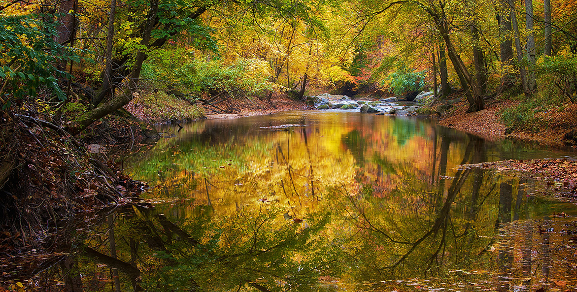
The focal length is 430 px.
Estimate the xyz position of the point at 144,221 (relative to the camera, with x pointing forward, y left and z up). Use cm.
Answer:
(552, 184, -97)

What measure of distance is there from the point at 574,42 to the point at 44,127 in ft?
70.2

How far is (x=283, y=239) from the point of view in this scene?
192 inches

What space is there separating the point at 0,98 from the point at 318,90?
5524 centimetres

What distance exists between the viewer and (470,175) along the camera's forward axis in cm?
813

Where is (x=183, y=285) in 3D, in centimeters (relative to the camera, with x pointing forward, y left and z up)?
(367, 89, -118)

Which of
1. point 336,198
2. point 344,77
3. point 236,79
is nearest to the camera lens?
point 336,198

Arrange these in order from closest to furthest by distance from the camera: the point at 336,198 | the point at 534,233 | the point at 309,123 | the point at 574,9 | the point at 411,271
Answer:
1. the point at 411,271
2. the point at 534,233
3. the point at 336,198
4. the point at 574,9
5. the point at 309,123

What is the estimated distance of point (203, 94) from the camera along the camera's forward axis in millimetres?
30922

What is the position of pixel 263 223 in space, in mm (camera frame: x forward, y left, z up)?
(5445, 310, -980)

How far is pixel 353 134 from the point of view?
17406mm

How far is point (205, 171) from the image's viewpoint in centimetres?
916

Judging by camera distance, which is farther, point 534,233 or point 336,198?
point 336,198

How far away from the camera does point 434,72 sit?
2789 cm

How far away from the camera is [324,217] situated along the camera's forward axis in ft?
18.6

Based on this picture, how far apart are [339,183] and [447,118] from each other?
56.8 ft

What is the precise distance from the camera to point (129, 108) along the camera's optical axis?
57.9ft

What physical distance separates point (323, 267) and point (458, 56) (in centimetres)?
1795

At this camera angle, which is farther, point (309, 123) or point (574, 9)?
point (309, 123)

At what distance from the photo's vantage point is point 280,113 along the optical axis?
1362 inches

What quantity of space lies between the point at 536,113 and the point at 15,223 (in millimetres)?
14901

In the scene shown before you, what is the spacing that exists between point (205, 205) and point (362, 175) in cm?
348

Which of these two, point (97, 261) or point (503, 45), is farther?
point (503, 45)
